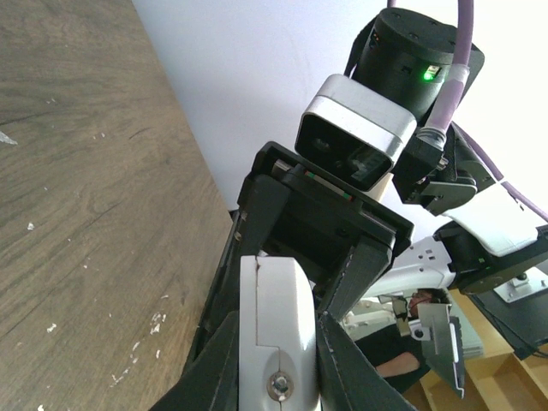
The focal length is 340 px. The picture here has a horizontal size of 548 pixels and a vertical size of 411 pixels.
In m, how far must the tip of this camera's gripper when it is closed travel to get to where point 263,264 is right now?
0.03

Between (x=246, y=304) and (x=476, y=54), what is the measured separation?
210 millimetres

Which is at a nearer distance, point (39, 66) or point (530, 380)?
point (39, 66)

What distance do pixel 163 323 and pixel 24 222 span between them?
0.19m

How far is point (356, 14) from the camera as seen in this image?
61.7 centimetres

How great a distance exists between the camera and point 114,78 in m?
0.44

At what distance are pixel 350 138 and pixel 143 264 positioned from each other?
311mm

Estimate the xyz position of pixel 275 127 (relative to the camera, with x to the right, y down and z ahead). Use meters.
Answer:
(-0.005, -0.170, 0.701)

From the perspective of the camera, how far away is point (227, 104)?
0.68 m

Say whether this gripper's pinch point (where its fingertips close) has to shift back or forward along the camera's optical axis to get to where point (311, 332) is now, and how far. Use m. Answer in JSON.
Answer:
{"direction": "back", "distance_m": 0.023}

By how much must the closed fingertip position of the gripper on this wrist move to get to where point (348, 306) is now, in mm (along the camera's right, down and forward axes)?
(33, 12, 66)

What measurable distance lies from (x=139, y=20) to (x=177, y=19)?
0.07 metres

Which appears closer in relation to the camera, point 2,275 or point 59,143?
point 2,275

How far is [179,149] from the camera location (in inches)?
22.39

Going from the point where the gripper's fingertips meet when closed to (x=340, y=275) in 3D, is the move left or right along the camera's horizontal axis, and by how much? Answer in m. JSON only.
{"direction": "right", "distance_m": 0.031}

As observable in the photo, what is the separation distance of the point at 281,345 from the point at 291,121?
662 mm

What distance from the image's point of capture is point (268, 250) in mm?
214

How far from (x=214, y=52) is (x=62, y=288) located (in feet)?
1.73

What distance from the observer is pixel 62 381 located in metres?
0.24

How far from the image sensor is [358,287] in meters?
0.17

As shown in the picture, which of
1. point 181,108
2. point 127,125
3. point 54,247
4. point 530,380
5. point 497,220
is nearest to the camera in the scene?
point 54,247

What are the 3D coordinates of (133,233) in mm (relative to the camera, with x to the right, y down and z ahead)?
(-162, 28, 374)

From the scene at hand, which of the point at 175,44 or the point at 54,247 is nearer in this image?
the point at 54,247

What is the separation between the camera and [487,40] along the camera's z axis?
60.8cm

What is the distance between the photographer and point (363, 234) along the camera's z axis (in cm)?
18.0

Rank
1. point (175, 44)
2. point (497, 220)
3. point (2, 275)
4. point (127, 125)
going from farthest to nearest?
point (175, 44)
point (127, 125)
point (497, 220)
point (2, 275)

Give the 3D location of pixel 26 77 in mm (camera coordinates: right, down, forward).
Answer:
(-223, -116, 293)
